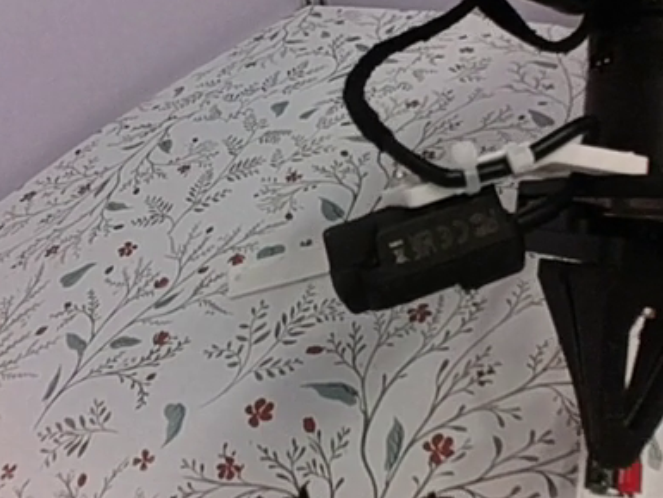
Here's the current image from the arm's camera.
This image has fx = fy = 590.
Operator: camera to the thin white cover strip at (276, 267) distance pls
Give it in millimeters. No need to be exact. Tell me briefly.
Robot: Around 382 millimeters.
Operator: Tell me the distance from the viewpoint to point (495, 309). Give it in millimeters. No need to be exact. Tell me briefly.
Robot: Estimated at 319 millimeters.
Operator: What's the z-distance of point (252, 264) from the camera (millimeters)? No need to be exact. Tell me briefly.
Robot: 389 millimeters or so.
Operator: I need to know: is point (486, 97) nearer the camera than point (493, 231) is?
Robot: No
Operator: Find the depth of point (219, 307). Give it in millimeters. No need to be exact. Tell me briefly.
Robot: About 366 millimeters.
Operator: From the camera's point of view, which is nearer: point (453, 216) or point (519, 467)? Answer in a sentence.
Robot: The closer one is point (453, 216).
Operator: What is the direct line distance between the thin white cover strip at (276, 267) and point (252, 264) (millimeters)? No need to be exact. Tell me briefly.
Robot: Best guess: 18 millimeters.
